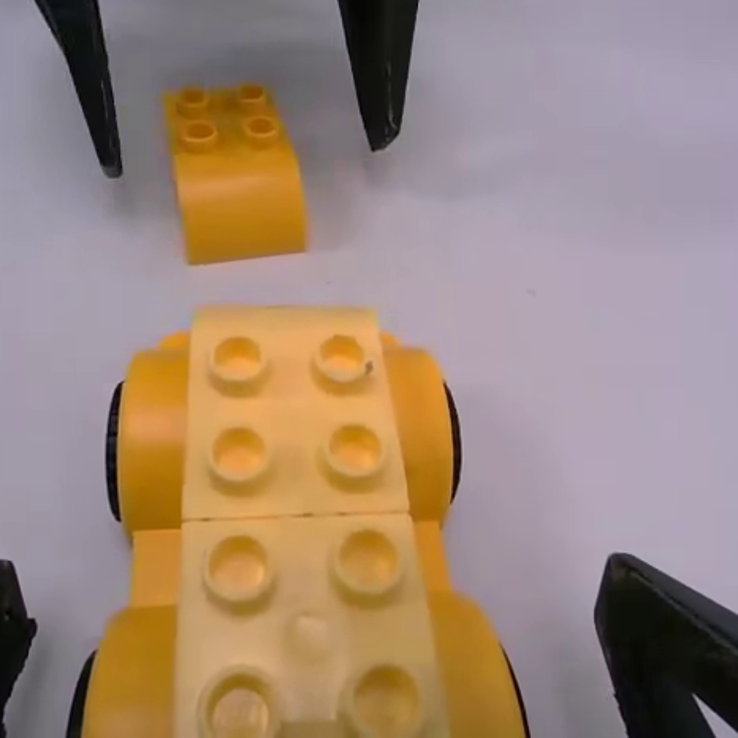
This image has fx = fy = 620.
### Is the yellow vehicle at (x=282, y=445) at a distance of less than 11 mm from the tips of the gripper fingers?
no

